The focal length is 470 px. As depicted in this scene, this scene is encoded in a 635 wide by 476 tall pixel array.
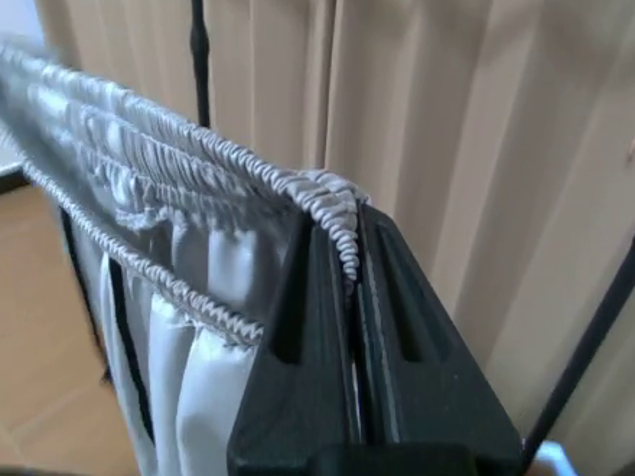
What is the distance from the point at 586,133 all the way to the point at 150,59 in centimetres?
96.8

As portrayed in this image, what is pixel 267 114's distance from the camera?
99.6 cm

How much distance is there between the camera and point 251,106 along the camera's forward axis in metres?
1.00

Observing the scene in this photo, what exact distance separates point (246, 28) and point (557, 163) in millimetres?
677

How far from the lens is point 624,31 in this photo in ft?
2.00

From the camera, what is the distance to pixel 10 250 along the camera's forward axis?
145.6 centimetres

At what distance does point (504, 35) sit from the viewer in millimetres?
715

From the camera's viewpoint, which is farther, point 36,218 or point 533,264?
point 36,218

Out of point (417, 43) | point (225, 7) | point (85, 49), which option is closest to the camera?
point (417, 43)

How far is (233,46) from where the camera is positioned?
3.376 ft

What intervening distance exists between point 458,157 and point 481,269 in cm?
23.6

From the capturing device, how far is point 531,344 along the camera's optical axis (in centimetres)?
95.6

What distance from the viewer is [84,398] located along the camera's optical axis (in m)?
1.07

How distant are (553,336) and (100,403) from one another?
0.99m

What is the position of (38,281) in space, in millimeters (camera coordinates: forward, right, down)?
(1355, -816, 129)

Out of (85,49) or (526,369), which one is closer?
(526,369)

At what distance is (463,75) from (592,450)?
82.9 centimetres

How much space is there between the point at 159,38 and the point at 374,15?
0.57 meters

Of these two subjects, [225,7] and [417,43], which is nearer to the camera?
[417,43]

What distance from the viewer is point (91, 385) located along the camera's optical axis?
1.10 meters

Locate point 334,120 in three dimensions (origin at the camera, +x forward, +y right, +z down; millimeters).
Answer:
(916, 33, -229)

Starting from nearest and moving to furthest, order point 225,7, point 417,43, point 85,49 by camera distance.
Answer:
point 417,43
point 225,7
point 85,49

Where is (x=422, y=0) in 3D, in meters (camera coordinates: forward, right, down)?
(0.723, 0.162, -0.366)
